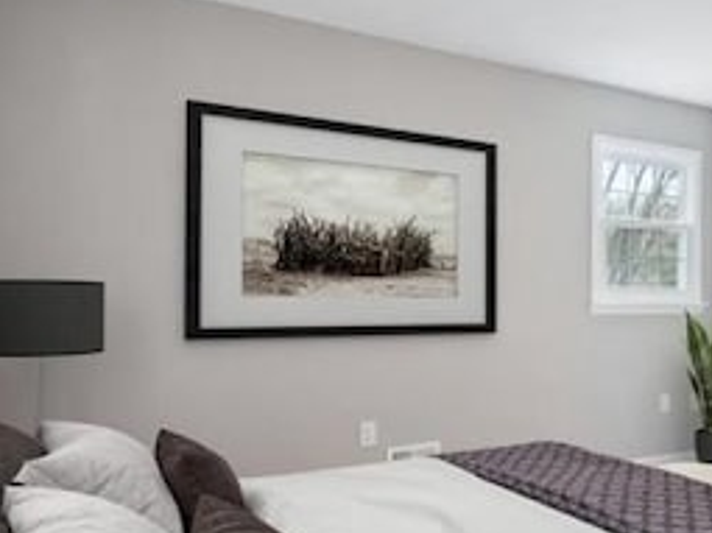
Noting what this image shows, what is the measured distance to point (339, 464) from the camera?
3.84 m

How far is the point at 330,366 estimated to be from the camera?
3.89m

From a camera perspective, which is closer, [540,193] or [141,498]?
[141,498]

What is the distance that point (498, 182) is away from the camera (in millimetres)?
4257

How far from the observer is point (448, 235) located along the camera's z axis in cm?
412

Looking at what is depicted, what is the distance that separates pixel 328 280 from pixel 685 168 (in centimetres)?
266

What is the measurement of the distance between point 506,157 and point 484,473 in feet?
7.57

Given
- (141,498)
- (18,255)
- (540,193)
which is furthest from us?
(540,193)

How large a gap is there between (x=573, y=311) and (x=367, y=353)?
1.35 m

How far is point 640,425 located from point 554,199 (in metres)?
1.60

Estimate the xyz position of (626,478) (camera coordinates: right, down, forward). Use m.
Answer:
(0.87, 0.69, 2.24)

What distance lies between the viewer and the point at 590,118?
4.52 metres

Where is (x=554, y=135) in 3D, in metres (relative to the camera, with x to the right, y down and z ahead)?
(1.22, -0.80, 4.42)

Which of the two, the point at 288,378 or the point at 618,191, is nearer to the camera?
the point at 288,378

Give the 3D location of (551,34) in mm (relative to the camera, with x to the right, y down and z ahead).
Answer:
(1032, -1203, 3794)

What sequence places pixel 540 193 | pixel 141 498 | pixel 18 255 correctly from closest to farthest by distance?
pixel 141 498
pixel 18 255
pixel 540 193

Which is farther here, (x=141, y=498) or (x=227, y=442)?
(x=227, y=442)

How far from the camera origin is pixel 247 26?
150 inches

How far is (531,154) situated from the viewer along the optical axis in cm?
435

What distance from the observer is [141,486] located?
1.74m

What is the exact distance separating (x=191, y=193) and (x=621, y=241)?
2618mm

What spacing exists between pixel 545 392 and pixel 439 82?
1.89 meters

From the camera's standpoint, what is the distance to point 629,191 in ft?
15.3
